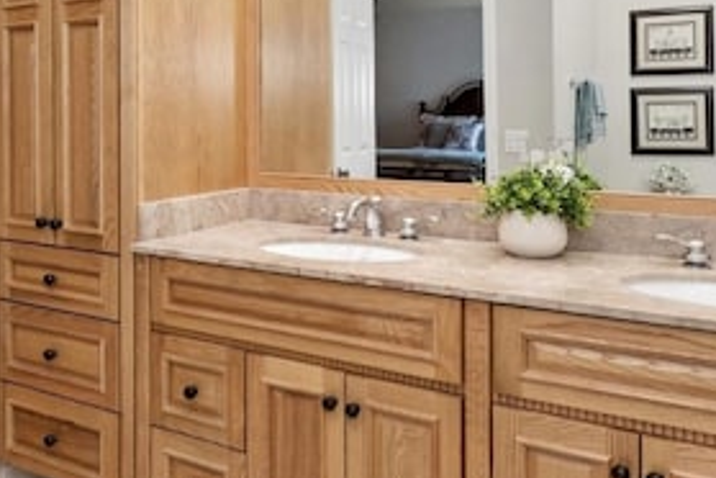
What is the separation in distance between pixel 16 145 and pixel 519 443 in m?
1.63

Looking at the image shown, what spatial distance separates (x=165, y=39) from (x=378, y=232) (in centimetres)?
84

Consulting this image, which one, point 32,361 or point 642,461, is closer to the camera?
point 642,461

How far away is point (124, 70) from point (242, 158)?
0.61m

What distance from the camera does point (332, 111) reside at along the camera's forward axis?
8.26ft

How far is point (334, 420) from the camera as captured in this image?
1.93 metres

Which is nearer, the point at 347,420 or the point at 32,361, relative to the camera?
the point at 347,420

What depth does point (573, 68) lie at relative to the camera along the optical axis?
218cm

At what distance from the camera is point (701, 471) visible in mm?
1598

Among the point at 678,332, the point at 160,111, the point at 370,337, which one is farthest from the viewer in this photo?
the point at 160,111

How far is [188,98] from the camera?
2.30 meters

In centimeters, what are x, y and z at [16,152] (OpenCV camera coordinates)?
(-106, -26, 231)

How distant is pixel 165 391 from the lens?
216cm

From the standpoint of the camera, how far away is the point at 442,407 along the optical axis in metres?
1.81

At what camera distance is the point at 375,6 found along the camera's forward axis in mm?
2408

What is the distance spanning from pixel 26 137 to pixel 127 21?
1.73ft

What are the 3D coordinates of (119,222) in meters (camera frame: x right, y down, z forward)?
(-0.67, -0.05, 2.15)

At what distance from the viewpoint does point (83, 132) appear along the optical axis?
218cm

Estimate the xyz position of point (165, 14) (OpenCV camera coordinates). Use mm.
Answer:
(-558, -647, 2166)

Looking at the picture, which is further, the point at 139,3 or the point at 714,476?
the point at 139,3

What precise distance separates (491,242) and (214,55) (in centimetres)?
100

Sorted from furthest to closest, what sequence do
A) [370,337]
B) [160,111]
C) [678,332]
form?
[160,111], [370,337], [678,332]

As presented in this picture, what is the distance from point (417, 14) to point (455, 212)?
0.60 metres
